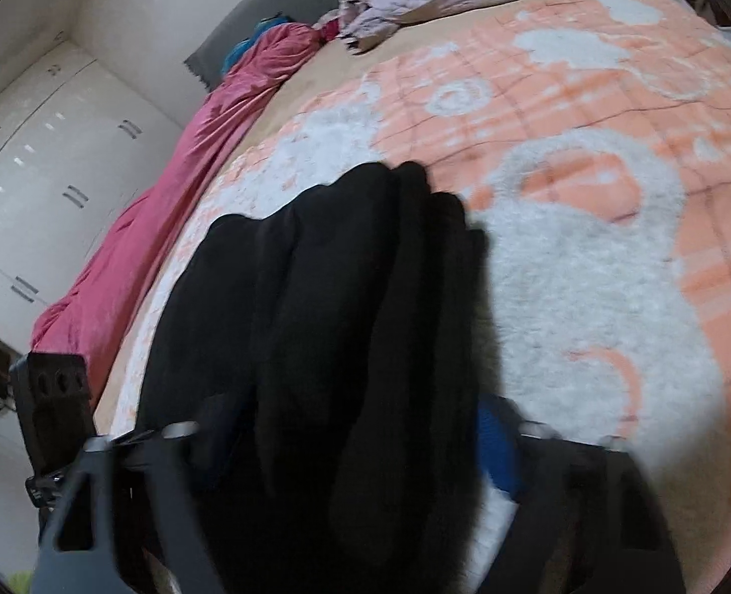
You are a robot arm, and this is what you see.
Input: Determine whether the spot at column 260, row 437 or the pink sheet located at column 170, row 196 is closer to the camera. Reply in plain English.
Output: Between the spot at column 260, row 437 and the pink sheet located at column 170, row 196, the one more in the foreground is the spot at column 260, row 437.
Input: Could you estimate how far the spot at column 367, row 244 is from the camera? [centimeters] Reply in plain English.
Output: The estimated depth of the spot at column 367, row 244 from the camera is 11.4 centimeters.
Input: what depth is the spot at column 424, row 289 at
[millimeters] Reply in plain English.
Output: Seen from the camera, the spot at column 424, row 289 lies at a depth of 111 millimeters.
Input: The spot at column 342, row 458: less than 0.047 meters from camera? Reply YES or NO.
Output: NO.
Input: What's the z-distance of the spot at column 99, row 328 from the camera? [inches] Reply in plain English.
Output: In this image, the depth of the spot at column 99, row 328 is roughly 21.9 inches.
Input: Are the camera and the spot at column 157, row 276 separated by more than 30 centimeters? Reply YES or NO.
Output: YES.
